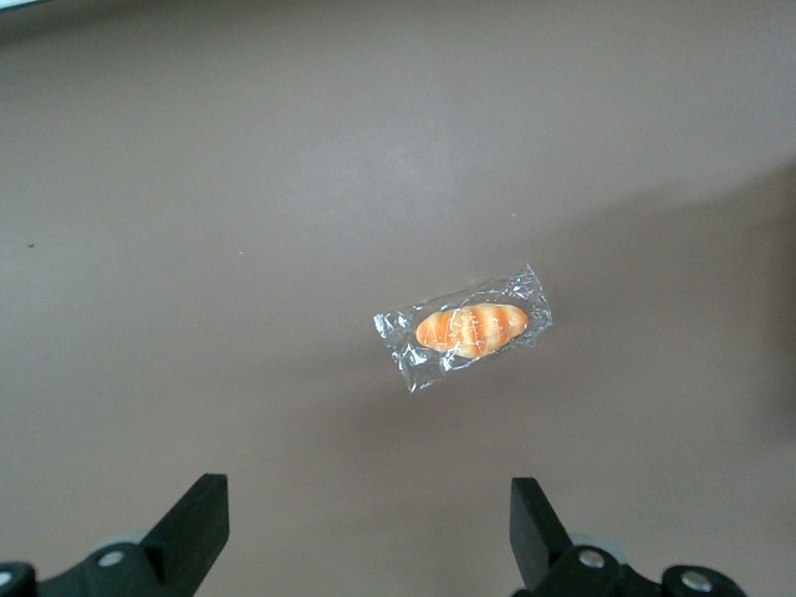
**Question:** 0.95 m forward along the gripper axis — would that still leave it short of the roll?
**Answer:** No.

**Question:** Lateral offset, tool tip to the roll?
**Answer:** Close to 0.099 m right.

